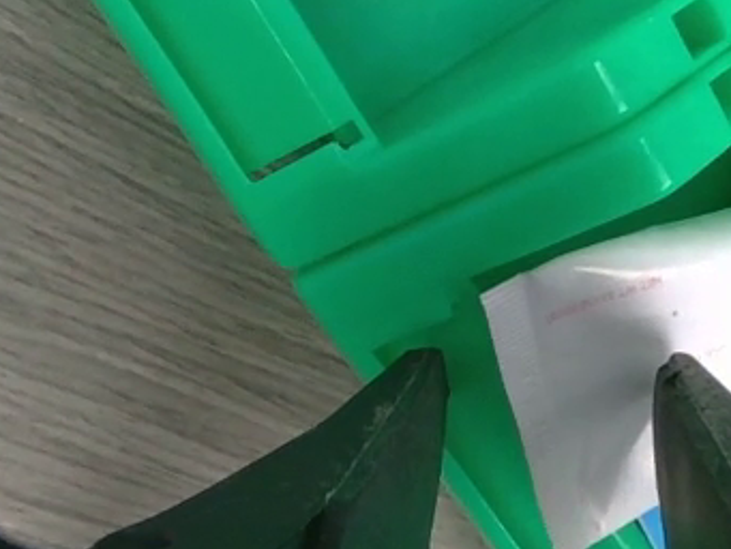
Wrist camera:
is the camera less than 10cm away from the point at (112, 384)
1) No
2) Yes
1
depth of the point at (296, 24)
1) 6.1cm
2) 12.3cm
2
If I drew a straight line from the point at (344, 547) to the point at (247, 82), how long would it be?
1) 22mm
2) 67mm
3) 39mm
2
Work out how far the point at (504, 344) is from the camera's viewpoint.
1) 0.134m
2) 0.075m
1
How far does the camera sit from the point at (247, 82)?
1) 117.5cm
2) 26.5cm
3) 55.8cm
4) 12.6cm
4
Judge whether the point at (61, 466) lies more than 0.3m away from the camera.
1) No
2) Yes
1
